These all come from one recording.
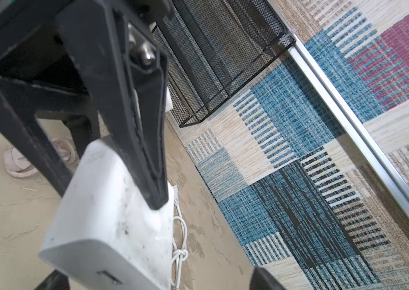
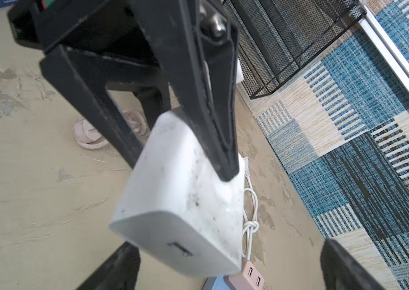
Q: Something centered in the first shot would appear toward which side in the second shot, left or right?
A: Right.
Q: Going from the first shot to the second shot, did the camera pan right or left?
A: Left.
